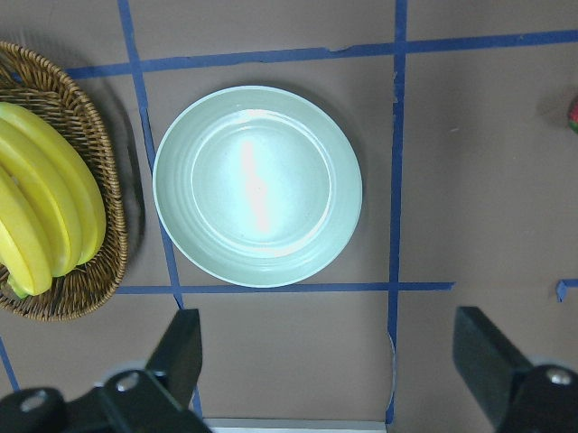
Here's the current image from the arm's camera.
How far apart sideways are the gripper tips and the pale mint plate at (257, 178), and in what direction? Reply in plain English.
It comes to 0.054 m left.

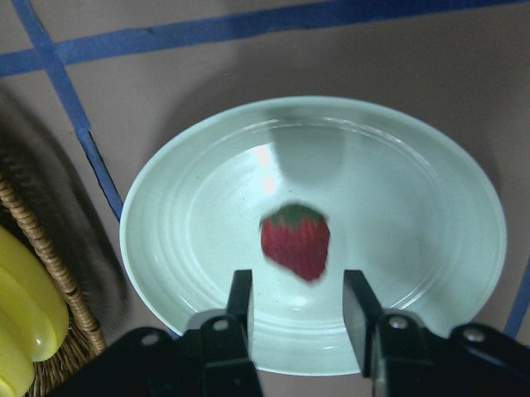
How far apart sideways are the gripper tips and the pale mint plate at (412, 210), and in what direction? Reply in plain English.
It comes to 0.059 m right.

